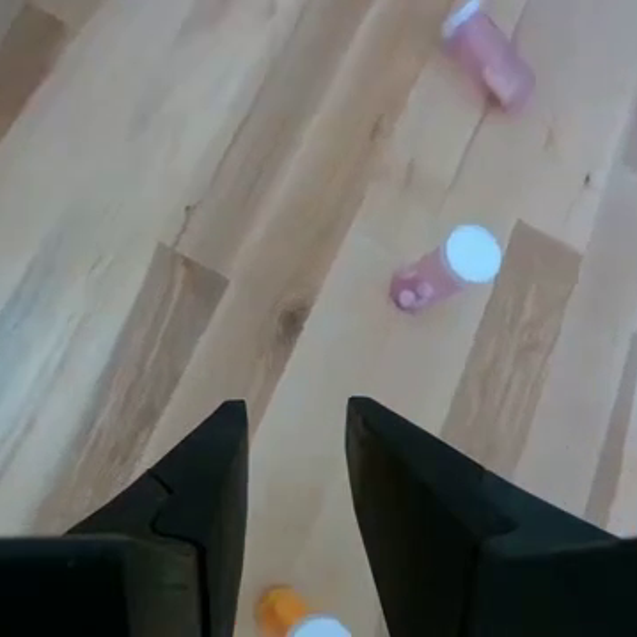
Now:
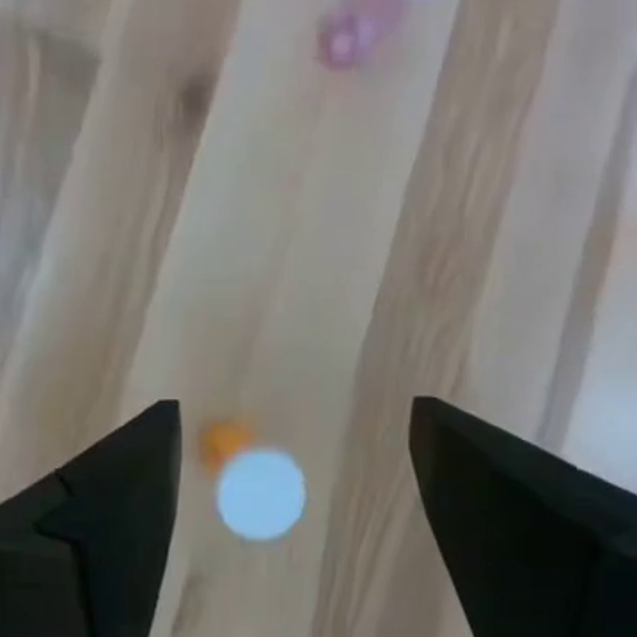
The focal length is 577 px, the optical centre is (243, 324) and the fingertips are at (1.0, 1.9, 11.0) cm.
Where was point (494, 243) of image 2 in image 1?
[519, 461]
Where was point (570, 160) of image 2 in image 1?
[582, 404]
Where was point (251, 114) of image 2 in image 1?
[333, 337]
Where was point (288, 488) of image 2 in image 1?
out of view
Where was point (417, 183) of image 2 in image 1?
[459, 405]
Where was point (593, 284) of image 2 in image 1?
[602, 512]
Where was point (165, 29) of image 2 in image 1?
[278, 268]
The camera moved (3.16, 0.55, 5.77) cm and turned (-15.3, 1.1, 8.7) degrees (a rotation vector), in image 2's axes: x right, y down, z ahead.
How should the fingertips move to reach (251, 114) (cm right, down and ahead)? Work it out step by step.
Match in image 1: (333, 337)
Lens distortion: small
With the camera's turn undone = (333, 337) rotated by (15.3, -1.1, -8.7) degrees = (313, 167)
Shift in x = 313 - 251 = 62 px
Pixels from centre = 313 - 243 = 70 px
Depth = (focal length * move right - pixels from centre * move ahead) / shift = (577 * 3.16 - 70 * 5.77) / 62 = (1823.32 - 403.9) / 62 = 1419.42 / 62 = 22.9 cm
Right of the camera = (x - centre x) * depth / focal length = (251 - 243) * 22.9 / 577 = 0.3 cm
Down from the camera = (y - centre y) * depth / focal length = (114 - 324) * 22.9 / 577 = -8.3 cm
From the fingertips = (right, down, depth) - fingertips = (0.3, -8.3, 22.9) - (1.0, 1.9, 11.0) = (-0.7, -10.2, 11.9) cm
If I closed now, would that point be between the fingertips? no
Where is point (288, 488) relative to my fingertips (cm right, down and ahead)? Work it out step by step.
Match in image 1: out of view, so can't triangulate
Depth by eye ~ 17.3 cm
Right of the camera = (x - centre x) * depth / focal length = (288 - 243) * 17.3 / 577 = 1.3 cm
Down from the camera = (y - centre y) * depth / focal length = (488 - 324) * 17.3 / 577 = 4.9 cm
From the fingertips = (right, down, depth) - fingertips = (1.3, 4.9, 17.3) - (1.0, 1.9, 11.0) = (0.3, 3.0, 6.3) cm
If I closed now, would that point be between the fingertips? no
